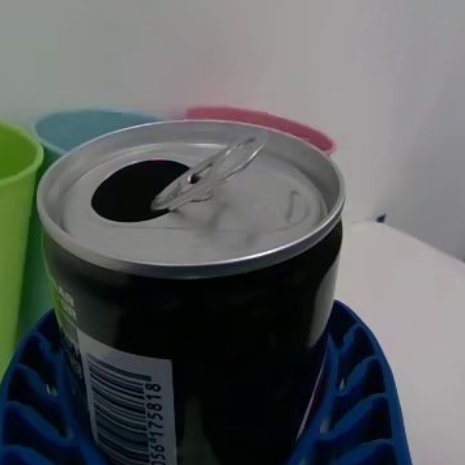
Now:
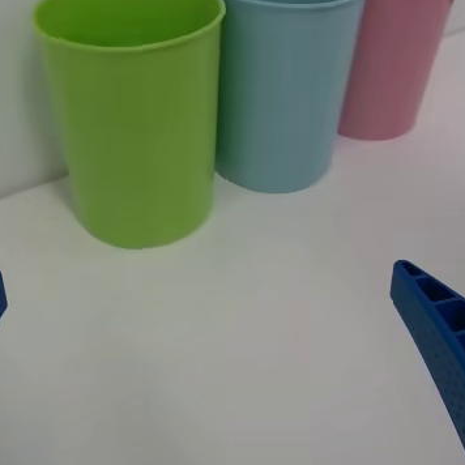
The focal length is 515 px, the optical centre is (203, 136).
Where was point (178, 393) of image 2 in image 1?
out of view
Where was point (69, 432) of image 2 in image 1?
out of view
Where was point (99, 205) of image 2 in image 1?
out of view
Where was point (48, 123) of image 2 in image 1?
out of view
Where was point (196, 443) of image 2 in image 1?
out of view
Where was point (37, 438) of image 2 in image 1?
out of view
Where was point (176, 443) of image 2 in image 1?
out of view
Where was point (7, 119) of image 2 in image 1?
out of view
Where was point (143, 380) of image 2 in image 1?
out of view
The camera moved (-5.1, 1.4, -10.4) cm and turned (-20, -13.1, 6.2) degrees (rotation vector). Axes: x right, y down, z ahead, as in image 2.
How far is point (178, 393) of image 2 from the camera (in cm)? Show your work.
Match in image 1: out of view, so can't triangulate
Depth ≈ 39.4 cm
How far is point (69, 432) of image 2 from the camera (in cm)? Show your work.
Match in image 1: out of view, so can't triangulate
Depth ≈ 37.1 cm
